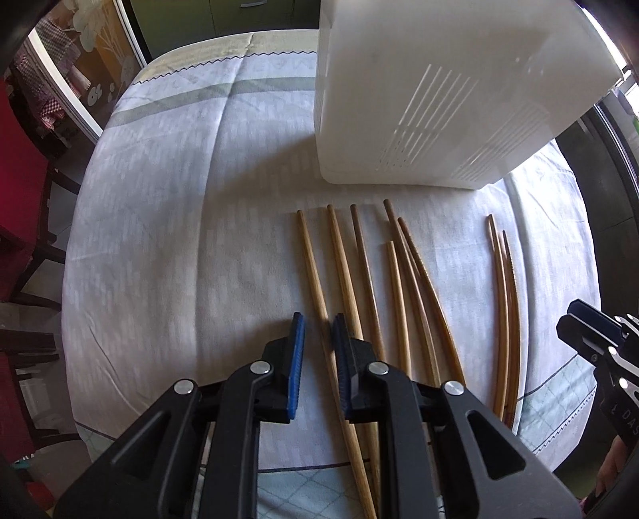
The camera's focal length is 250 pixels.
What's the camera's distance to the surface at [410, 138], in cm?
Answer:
Roughly 10.0 centimeters
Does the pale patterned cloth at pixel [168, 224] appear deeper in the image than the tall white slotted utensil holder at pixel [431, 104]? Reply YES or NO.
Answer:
YES
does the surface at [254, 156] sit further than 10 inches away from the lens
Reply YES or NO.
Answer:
NO
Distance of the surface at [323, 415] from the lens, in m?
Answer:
Roughly 0.119 meters
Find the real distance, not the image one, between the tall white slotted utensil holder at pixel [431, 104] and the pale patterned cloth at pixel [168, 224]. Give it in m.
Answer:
Roughly 0.159 meters
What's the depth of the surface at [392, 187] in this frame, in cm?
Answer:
Roughly 15.1 centimeters
